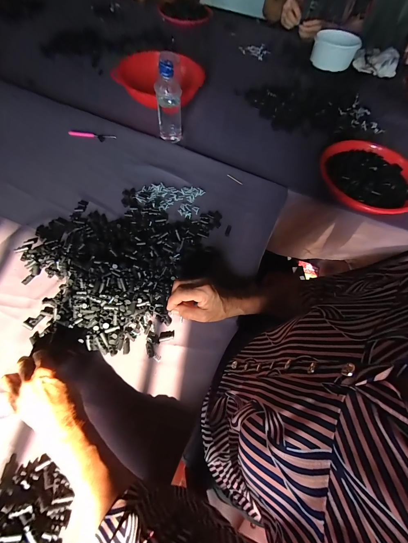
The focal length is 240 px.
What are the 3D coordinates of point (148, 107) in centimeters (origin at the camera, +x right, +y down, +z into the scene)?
(-16.3, -48.1, 68.8)

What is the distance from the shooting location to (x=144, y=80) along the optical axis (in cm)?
63.6

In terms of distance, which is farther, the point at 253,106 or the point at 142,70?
the point at 253,106

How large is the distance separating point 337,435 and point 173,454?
0.258 meters

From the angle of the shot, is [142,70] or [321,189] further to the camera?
[142,70]

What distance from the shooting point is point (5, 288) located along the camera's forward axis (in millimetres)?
425

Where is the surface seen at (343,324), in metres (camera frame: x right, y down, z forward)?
(0.140, 0.053, 0.237)

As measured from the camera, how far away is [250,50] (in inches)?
37.38

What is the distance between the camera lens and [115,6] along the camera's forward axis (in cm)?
105.2

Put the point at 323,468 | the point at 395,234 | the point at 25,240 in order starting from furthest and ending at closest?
the point at 395,234, the point at 25,240, the point at 323,468

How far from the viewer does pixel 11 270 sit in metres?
0.439

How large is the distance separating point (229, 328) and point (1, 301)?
0.407 metres

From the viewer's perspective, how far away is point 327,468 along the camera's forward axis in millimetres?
162

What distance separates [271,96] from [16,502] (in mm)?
1083

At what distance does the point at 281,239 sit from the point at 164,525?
0.664m

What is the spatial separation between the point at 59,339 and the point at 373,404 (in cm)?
41.1

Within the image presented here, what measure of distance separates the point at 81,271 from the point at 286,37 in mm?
1340

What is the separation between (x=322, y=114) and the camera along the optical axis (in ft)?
2.512

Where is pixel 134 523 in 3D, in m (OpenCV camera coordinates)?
(-0.072, 0.262, 0.244)

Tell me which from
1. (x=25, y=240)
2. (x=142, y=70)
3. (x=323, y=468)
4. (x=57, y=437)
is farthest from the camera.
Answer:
(x=142, y=70)

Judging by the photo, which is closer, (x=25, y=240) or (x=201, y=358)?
(x=201, y=358)

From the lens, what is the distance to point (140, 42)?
2.966ft

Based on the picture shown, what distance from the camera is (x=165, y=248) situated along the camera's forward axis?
18.52 inches
